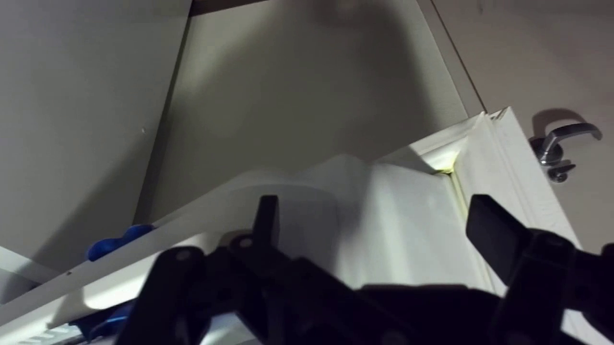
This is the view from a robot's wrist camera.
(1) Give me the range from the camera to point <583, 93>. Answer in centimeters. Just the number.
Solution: 86.9
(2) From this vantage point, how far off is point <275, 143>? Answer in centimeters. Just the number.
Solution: 92.2
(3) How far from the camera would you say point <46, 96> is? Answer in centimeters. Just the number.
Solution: 58.0
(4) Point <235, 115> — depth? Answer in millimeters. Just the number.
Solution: 1000
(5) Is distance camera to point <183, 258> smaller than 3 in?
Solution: No
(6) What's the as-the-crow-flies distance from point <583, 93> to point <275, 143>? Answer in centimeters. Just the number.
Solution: 77.6
